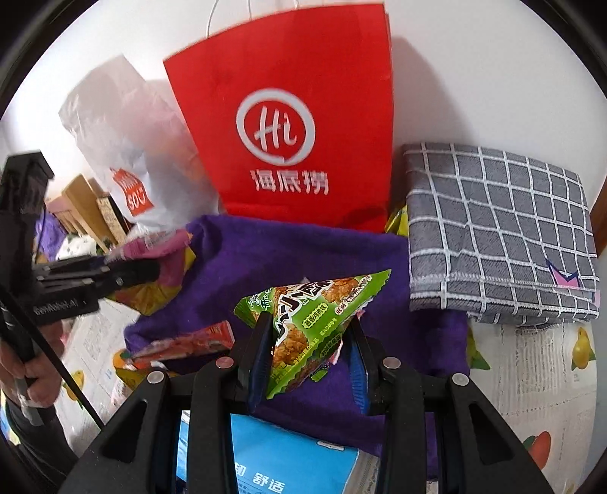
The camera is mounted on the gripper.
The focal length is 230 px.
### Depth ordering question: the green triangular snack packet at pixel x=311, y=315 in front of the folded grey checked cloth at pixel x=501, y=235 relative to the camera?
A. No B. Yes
B

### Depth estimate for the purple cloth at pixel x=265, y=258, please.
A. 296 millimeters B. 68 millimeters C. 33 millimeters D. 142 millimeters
A

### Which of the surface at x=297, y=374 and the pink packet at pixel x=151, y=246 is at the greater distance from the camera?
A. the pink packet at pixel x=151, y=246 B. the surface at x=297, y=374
A

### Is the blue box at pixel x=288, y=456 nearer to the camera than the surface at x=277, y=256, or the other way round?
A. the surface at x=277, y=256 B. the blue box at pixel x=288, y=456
B

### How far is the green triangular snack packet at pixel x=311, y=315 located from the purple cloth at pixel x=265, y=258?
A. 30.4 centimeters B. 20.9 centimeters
B

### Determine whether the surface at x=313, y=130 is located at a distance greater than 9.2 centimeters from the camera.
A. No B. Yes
B

